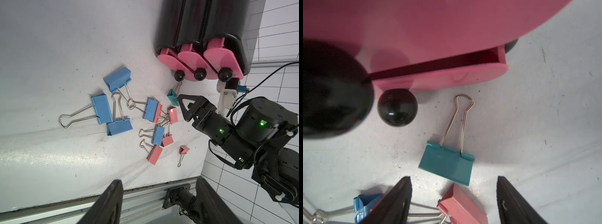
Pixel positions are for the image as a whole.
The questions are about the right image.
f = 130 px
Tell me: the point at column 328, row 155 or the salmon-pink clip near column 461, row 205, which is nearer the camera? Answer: The salmon-pink clip near column 461, row 205.
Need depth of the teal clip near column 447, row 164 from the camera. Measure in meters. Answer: Roughly 0.122 m.
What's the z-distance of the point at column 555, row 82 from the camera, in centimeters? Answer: Roughly 12.8 cm.
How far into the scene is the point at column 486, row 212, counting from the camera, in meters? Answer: Roughly 0.132 m.
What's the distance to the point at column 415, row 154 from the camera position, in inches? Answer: Roughly 5.3 in.
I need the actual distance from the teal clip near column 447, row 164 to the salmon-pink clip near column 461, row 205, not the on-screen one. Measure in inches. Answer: Roughly 1.5 in.
